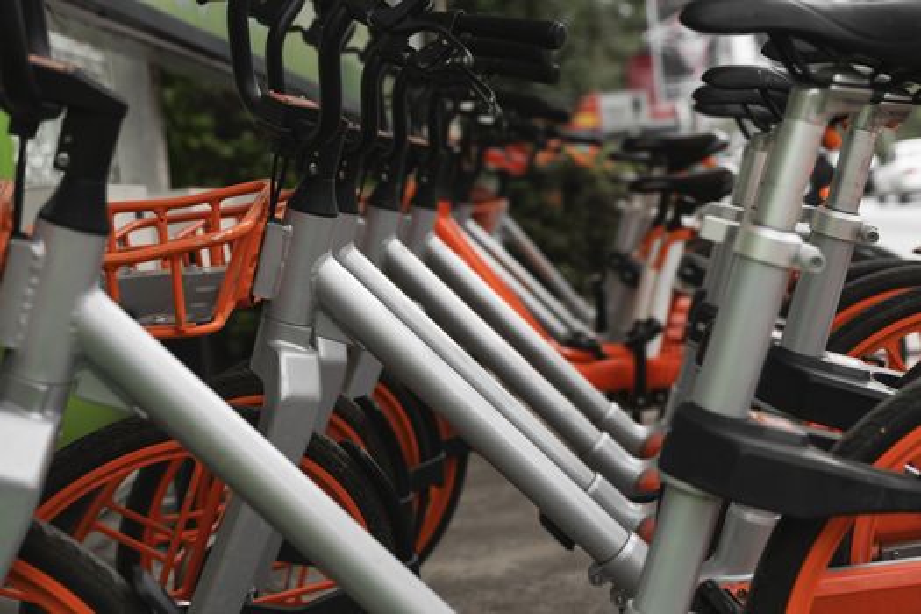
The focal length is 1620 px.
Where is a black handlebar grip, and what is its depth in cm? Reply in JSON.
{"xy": [514, 30], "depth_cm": 216.5}
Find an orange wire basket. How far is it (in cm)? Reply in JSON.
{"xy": [186, 257], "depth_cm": 229.4}
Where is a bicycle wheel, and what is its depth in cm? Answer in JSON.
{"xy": [185, 507], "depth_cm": 223.1}
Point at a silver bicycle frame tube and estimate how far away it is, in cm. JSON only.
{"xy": [478, 423], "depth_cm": 222.8}
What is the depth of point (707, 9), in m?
1.865
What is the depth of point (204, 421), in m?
1.869
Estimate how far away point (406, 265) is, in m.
2.585
